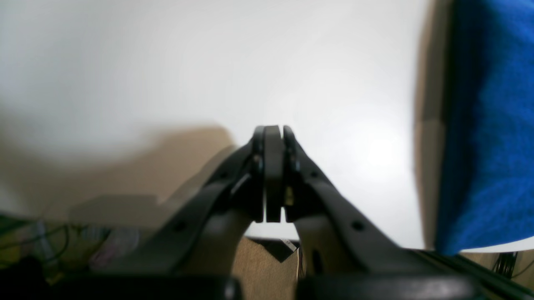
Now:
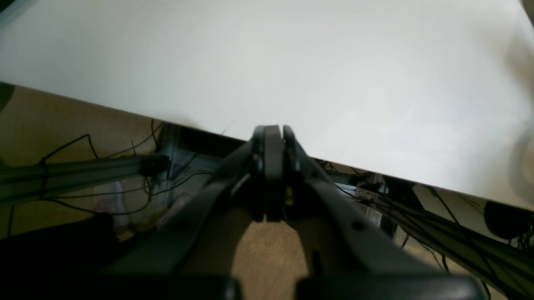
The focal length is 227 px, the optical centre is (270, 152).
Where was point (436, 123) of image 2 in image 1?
hidden
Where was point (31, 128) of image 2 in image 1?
out of view
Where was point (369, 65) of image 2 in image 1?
[229, 110]
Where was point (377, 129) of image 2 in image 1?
hidden
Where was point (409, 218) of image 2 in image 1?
hidden
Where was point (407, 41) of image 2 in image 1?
[270, 79]
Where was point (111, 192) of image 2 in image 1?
[30, 230]
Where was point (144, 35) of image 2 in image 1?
out of view
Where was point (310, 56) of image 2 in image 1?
[155, 103]
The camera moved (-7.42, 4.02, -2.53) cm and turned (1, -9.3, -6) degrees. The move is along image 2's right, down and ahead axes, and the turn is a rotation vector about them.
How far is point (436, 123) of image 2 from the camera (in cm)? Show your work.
In image 1: hidden, so can't triangulate
Depth by eye ≈ 16.7 cm
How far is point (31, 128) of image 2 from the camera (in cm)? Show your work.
In image 1: out of view, so can't triangulate
Depth by eye ≈ 92.3 cm
